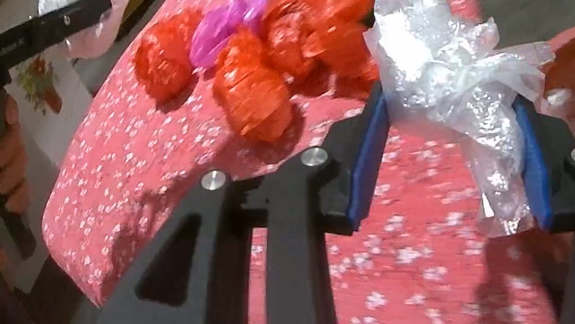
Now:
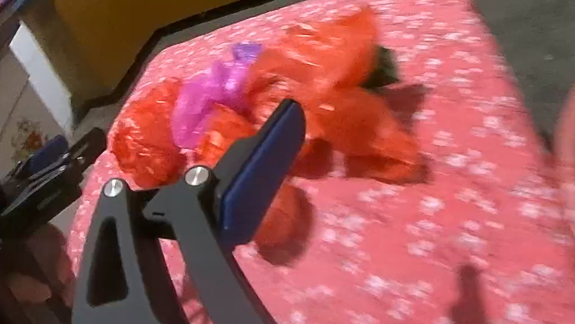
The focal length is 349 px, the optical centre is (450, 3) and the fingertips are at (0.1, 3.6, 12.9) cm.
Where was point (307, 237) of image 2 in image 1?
[295, 142]
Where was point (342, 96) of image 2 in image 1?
[345, 27]
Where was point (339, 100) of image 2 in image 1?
[342, 29]
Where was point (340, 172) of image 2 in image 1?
[332, 92]
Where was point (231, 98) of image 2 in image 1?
[248, 25]
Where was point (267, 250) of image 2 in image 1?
[258, 149]
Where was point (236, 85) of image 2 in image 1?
[254, 15]
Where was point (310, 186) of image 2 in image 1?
[306, 102]
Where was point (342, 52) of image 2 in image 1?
out of view
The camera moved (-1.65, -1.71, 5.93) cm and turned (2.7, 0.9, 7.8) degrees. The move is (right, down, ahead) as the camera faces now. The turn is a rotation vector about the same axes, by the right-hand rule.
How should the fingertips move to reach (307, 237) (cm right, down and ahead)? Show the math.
In image 1: (295, 142)
Lens distortion: too large to triangulate
Depth by eye ≈ 18.1 cm
Right of the camera ≈ -9.6 cm
Down from the camera ≈ 15.7 cm
Offset = (right, down, depth) − fingertips = (-9.6, 15.7, 18.1) − (0.1, 3.6, 12.9) = (-9.7, 12.1, 5.2) cm
If I closed now, would that point be between the fingertips? no
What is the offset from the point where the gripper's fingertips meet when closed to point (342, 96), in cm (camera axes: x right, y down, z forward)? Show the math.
In image 1: (345, 27)
Lens distortion: too large to triangulate
Depth by eye ≈ 20.8 cm
Right of the camera ≈ -6.8 cm
Down from the camera ≈ 5.9 cm
Offset = (right, down, depth) − fingertips = (-6.8, 5.9, 20.8) − (0.1, 3.6, 12.9) = (-6.9, 2.3, 7.9) cm
If I closed now, would that point be between the fingertips? no
